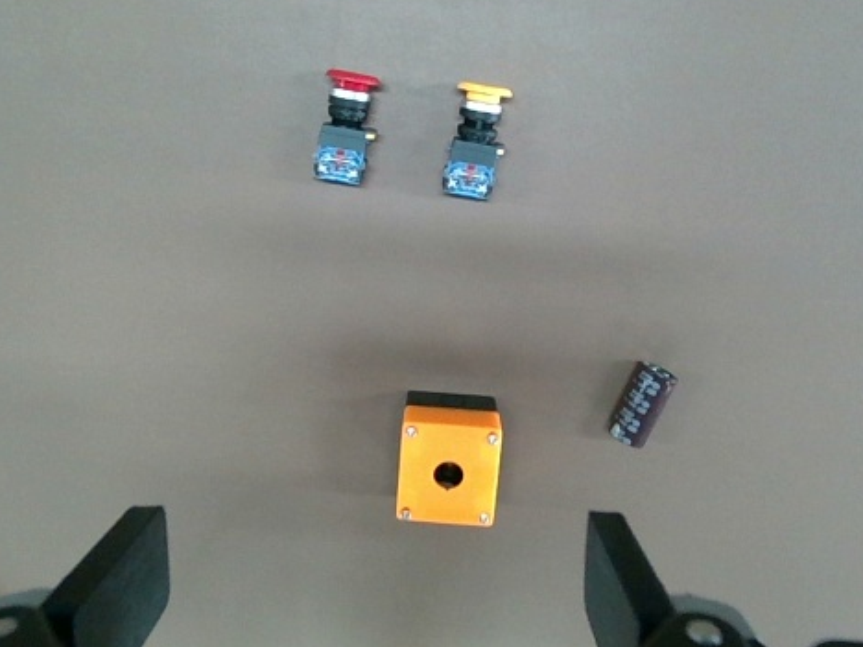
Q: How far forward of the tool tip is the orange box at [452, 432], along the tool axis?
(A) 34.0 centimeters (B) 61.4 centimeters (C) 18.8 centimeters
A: A
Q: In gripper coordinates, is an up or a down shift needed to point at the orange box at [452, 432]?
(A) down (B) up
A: A
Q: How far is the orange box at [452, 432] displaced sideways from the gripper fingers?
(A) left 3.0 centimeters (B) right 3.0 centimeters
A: B
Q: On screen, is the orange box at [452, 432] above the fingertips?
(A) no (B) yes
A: B
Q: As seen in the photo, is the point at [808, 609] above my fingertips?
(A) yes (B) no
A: B
